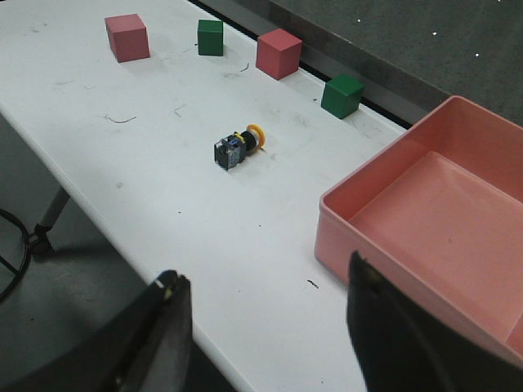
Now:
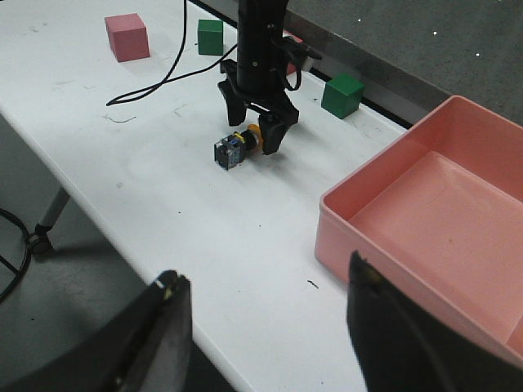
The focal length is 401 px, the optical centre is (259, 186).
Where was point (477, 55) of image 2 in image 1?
[477, 55]
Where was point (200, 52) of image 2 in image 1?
[200, 53]
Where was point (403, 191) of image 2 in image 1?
[402, 191]
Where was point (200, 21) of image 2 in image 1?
[200, 21]
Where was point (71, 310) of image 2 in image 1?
[71, 310]
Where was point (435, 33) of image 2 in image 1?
[434, 33]
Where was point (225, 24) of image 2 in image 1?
[224, 24]
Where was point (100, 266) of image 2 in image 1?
[99, 266]
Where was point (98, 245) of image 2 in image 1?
[97, 245]
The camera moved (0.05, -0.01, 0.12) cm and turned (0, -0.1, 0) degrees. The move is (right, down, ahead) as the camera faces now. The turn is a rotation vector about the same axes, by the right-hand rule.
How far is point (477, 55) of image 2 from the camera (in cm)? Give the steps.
Match in image 1: (477, 55)
Lens distortion: small
With the camera's turn undone = (477, 55) rotated by (0, 0.1, 0) degrees = (478, 55)
Parallax in x = 478 - 477 = 1 px, too small to triangulate
Depth by eye ≈ 67.5 cm
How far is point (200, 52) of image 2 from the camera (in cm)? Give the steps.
Match in image 1: (200, 53)
Lens distortion: small
With the camera's turn undone = (200, 53) rotated by (0, 0.1, 0) degrees = (201, 53)
Parallax in x = 201 - 200 = 1 px, too small to triangulate
Depth by eye ≈ 78.4 cm
